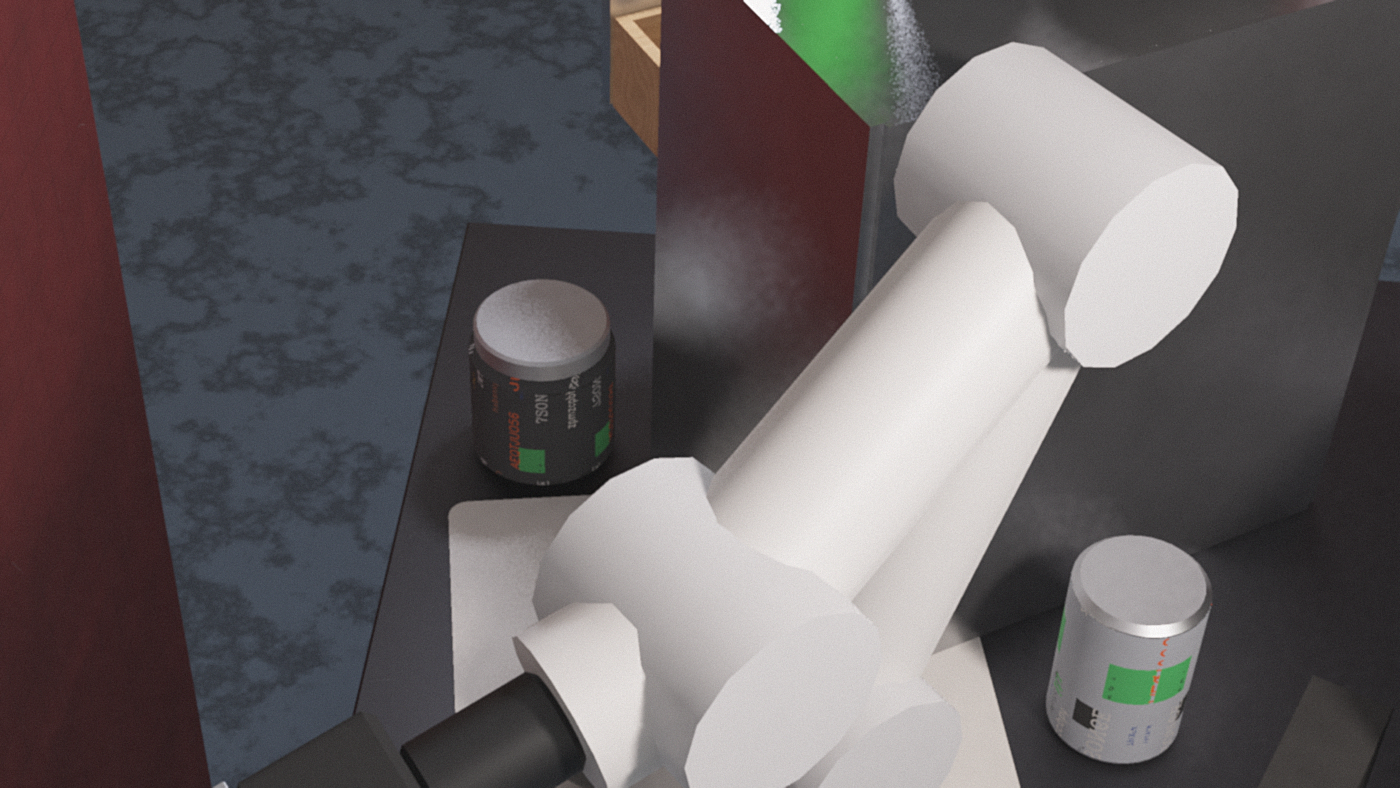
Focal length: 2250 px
The can at (x=1127, y=648) sits one hundred seventeen centimetres from the camera.
Seen from the camera, the spot at (x=177, y=95) lies at a depth of two hundred ninety centimetres.
The z-distance from the camera to the jar at (x=542, y=382) is one hundred thirty-three centimetres.
In camera coordinates, the spot at (x=667, y=381) has a depth of one hundred thirty-two centimetres.
The 3D distance between the jar at (x=542, y=382) and the can at (x=1127, y=648) comes to thirty-eight centimetres.
In this image, the depth of the spot at (x=1044, y=478) is roughly one hundred twenty-three centimetres.
Going straight from the spot at (x=550, y=358) to the spot at (x=177, y=95) covers one hundred seventy-two centimetres.
